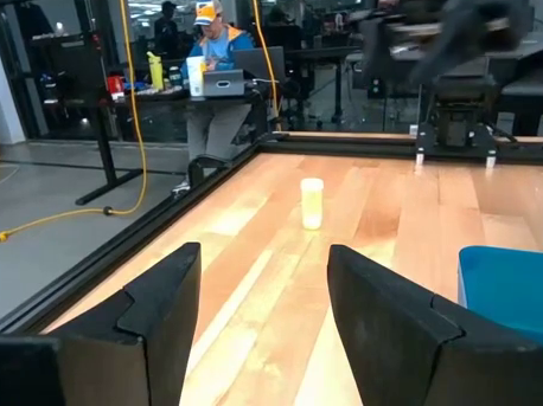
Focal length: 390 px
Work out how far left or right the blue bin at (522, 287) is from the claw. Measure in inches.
8.4 right

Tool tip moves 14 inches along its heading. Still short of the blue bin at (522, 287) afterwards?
nope

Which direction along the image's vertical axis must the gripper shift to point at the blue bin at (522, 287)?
down

